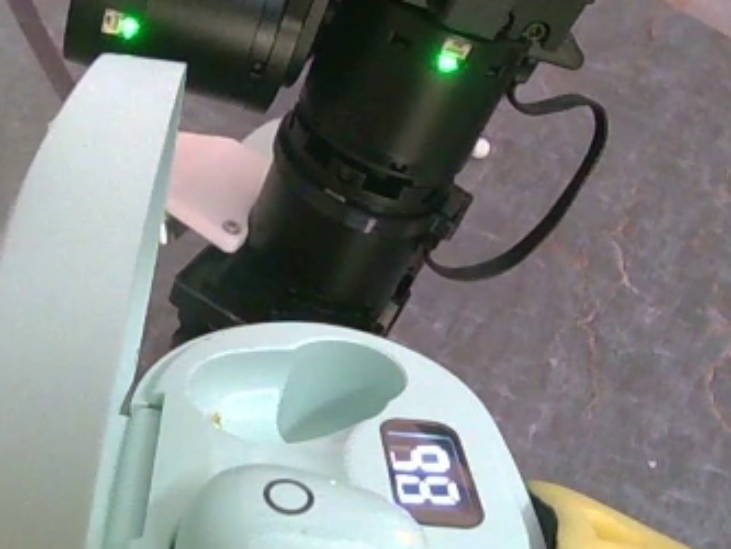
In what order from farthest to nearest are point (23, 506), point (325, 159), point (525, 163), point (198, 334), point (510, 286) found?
1. point (525, 163)
2. point (510, 286)
3. point (198, 334)
4. point (325, 159)
5. point (23, 506)

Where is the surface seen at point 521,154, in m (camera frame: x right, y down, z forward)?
(0.097, -0.075, 0.544)

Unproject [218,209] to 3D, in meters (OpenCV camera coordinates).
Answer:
(-0.051, -0.022, 0.295)

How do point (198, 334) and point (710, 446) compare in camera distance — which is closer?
point (198, 334)

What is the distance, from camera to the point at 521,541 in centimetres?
8.0

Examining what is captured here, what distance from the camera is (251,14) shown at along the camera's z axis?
0.688 ft

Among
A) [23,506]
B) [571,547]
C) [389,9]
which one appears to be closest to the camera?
[23,506]

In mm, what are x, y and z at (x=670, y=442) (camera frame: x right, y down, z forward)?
(142, 78, 416)

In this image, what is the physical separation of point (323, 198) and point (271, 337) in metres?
0.16

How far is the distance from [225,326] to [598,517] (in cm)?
19.7

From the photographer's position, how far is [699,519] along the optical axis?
39.1cm

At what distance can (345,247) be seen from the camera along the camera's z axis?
268mm

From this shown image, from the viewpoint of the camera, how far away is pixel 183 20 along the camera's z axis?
0.21 meters

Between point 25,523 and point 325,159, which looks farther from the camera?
point 325,159

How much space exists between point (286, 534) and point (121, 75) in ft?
0.14

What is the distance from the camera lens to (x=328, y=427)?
106 millimetres

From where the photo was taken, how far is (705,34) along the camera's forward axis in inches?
28.06

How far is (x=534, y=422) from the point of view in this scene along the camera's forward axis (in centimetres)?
40.5

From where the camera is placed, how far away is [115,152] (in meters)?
0.07

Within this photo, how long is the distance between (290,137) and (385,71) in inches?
1.75

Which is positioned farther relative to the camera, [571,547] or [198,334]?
[198,334]

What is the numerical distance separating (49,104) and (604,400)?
33.7cm

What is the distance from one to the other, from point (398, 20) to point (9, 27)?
1.253ft
